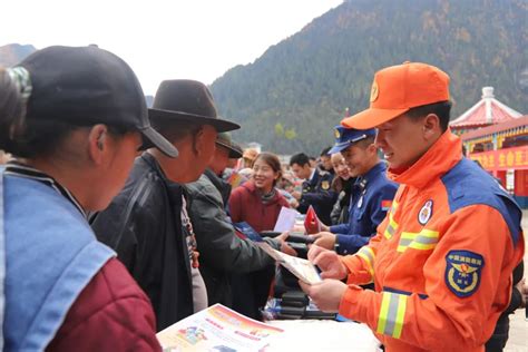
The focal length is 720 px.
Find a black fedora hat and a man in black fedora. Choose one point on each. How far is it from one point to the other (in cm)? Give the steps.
Black fedora hat: pixel (187, 105), depth ≈ 212.5 cm
Man in black fedora: pixel (163, 203), depth ≈ 198.2 cm
Gap across the image ≈ 28.7 cm
Depth gap = 212.5 − 198.2 = 14.3 cm
Distance = √(gap across the image² + depth gap²) = √(28.7² + 14.3²) = 32.1 cm
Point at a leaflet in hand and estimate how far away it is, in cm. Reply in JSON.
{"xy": [293, 264], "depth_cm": 205.2}
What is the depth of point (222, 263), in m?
2.328
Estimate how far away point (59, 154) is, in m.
1.366
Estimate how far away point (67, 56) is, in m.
1.358
